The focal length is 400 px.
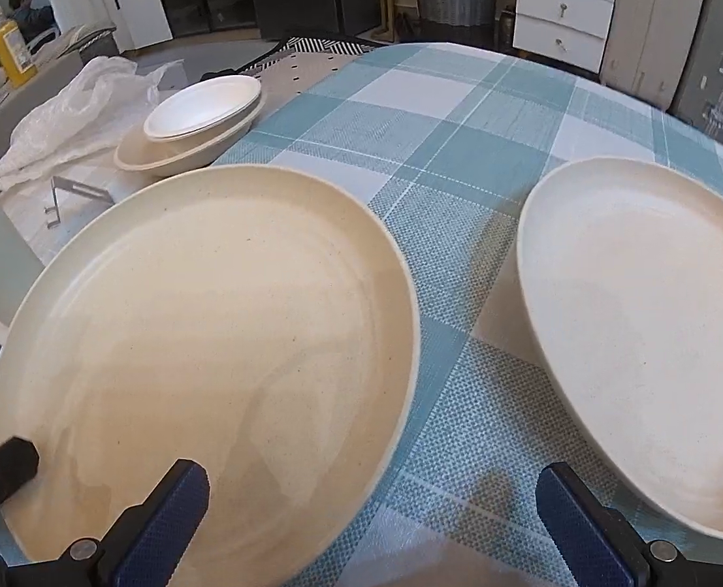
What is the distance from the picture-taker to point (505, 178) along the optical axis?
8.81 inches

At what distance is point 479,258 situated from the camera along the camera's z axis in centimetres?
18.8

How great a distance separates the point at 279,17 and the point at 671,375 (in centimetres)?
248.0

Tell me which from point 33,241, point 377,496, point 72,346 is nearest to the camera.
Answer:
point 377,496

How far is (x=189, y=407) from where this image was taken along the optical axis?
0.154m

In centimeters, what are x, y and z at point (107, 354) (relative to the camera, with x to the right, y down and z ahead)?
(-13.1, 2.6, 17.4)

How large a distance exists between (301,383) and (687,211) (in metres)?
0.252

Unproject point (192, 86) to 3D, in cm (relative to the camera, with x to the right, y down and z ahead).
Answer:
(-23.2, -29.6, 46.9)

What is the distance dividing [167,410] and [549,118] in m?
0.322

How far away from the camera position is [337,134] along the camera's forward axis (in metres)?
0.269

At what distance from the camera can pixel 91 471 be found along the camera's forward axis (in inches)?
5.46

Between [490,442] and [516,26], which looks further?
[516,26]

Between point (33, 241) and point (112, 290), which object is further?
point (33, 241)

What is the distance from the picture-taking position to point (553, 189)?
0.617ft

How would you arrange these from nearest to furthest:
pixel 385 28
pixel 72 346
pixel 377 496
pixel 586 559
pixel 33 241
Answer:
pixel 586 559 < pixel 377 496 < pixel 72 346 < pixel 33 241 < pixel 385 28

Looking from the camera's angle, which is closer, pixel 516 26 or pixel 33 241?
pixel 33 241

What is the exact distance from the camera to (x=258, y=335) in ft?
0.556

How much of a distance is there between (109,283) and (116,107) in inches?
21.65

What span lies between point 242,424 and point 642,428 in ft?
0.533

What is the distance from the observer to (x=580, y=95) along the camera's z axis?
302 mm

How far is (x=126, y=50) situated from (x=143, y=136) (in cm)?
348.5

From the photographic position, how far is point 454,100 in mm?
290

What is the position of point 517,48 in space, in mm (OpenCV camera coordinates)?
(689, -1152, 1485)
